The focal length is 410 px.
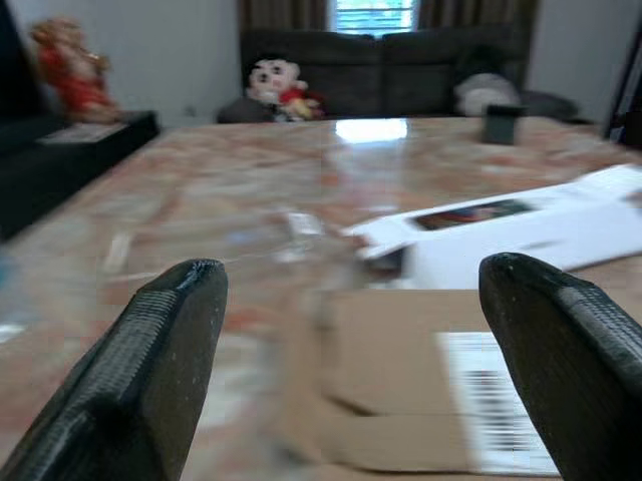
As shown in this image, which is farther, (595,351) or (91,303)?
(91,303)

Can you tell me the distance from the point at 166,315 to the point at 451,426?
196 millimetres

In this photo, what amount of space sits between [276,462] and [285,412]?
2.9 cm

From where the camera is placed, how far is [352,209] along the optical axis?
0.493 m

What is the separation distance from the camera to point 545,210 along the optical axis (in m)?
0.408

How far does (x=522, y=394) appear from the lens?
0.086 meters

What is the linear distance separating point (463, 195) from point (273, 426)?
398 mm

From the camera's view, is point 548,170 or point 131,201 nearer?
point 131,201

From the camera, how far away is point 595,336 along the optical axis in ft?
0.208

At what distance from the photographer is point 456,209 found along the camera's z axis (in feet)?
1.354

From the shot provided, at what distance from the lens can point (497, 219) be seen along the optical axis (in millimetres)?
391

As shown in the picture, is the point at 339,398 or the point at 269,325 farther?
the point at 269,325

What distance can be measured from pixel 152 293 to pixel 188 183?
0.559m

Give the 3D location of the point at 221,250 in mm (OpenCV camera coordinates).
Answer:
(-104, 13, 413)

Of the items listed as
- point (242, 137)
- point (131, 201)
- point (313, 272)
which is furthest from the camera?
point (242, 137)

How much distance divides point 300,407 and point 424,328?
0.330 feet

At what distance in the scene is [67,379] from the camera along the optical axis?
0.190 ft

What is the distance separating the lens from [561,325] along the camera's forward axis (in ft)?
0.229

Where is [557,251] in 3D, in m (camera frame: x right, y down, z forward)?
(0.211, 0.013, 0.365)

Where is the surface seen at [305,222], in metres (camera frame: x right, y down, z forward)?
(-0.019, -0.015, 0.432)

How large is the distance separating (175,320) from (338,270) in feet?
1.020

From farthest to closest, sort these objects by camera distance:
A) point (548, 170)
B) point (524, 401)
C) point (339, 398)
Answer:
point (548, 170), point (339, 398), point (524, 401)

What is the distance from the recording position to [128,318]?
67mm
